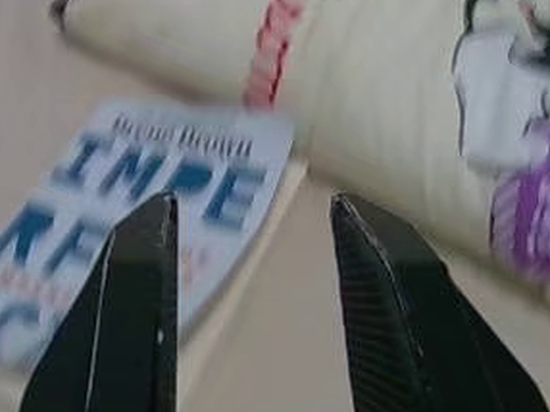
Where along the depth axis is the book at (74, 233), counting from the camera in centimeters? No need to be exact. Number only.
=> 45
